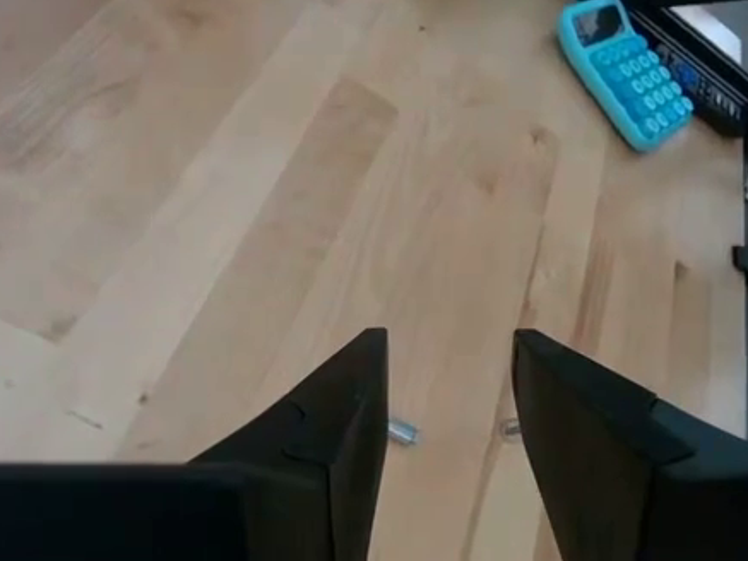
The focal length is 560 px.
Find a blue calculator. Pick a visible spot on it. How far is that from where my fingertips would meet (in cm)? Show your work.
Where the fingertips would meet: at (454, 355), depth ~ 11.0 cm
Blue calculator: at (617, 65), depth ~ 52.7 cm
Forward = object depth - fingertip depth = 52.7 - 11.0 = 41.7 cm
Right of the fingertips ~ 19.4 cm
Down from the fingertips ~ -20.3 cm
Straight-line distance = sqrt(forward**2 + right**2 + down**2) = sqrt(41.7**2 + 19.4**2 + (-20.3)**2) = 50.3 cm
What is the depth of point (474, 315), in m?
0.370
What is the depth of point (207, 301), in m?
0.295
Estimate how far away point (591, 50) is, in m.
0.524
